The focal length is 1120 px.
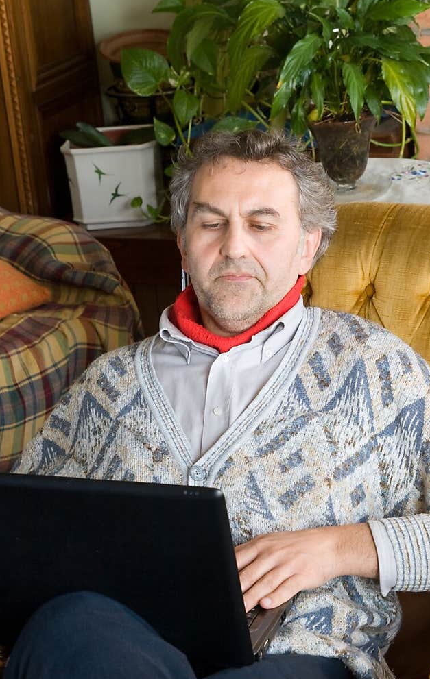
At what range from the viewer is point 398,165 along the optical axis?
9.11 feet

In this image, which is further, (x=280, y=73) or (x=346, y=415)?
(x=280, y=73)

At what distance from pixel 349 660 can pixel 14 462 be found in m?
1.49

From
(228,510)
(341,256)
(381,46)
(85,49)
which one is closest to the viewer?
(228,510)

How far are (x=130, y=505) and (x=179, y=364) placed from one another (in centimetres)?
60

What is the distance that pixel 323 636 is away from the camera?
1.44 metres

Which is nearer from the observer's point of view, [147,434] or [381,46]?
[147,434]

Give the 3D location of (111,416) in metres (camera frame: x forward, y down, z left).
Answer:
(1.63, 0.11, 0.15)

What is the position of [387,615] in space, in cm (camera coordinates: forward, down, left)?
(152, 38, -24)

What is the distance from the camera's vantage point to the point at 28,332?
9.27 ft

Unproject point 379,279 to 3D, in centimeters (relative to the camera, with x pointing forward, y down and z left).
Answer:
(180, -10, -26)

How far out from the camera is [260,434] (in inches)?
60.3

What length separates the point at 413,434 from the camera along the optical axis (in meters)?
1.50

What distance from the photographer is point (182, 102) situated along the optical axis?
3.03m

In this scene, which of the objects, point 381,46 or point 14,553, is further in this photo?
point 381,46

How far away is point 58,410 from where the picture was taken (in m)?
1.69

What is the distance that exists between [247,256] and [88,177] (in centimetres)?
199

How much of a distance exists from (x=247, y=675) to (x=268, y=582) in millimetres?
123

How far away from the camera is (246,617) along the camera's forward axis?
118 centimetres

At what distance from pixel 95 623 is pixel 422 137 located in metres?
2.19

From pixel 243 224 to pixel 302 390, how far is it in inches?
10.5

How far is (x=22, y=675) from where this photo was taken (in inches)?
45.8

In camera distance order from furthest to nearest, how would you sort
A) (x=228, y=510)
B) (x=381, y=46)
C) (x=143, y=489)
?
(x=381, y=46) → (x=228, y=510) → (x=143, y=489)
